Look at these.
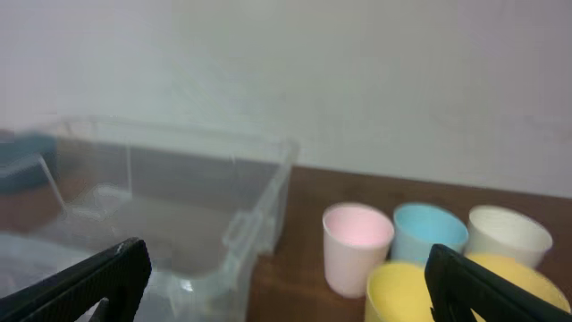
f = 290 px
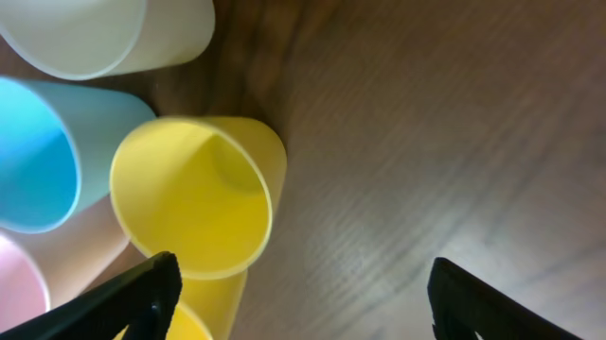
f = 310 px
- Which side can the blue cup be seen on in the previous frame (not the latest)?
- Right.
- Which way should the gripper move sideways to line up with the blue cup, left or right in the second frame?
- Left.
